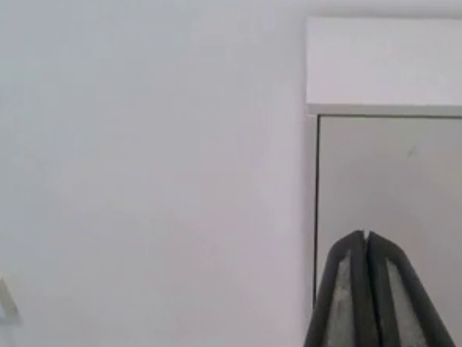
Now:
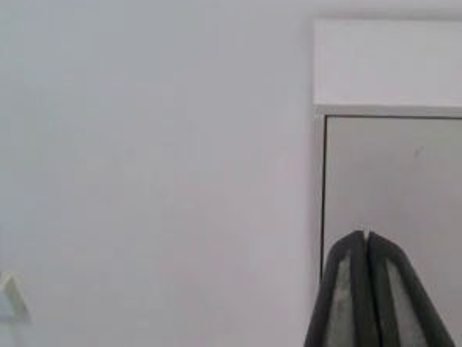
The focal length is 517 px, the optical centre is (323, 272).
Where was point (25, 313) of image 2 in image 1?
[16, 314]
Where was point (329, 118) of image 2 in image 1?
[322, 118]
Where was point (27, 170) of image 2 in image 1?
[17, 170]
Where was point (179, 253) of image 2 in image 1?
[172, 253]
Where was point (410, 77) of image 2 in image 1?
[404, 76]
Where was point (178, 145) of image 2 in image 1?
[170, 144]
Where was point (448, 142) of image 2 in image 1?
[442, 141]
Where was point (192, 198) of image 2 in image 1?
[184, 198]
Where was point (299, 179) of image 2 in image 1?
[292, 179]
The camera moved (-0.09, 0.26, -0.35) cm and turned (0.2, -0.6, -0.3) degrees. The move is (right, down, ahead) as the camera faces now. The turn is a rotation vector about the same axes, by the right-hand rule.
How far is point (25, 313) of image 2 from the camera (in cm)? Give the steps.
Match in image 1: (16, 314)
Lens distortion: small
Corrected for the turn = (16, 314) rotated by (-0.2, 0.6, 0.3) degrees = (23, 314)
Parallax in x = 23 - 25 = -2 px, too small to triangulate
Depth by eye ≈ 81.5 cm
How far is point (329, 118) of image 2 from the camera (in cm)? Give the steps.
Match in image 1: (322, 118)
Lens distortion: small
Corrected for the turn = (322, 118) rotated by (-0.2, 0.6, 0.3) degrees = (328, 120)
Parallax in y = 120 - 118 = 2 px, too small to triangulate
Depth by eye ≈ 36.1 cm
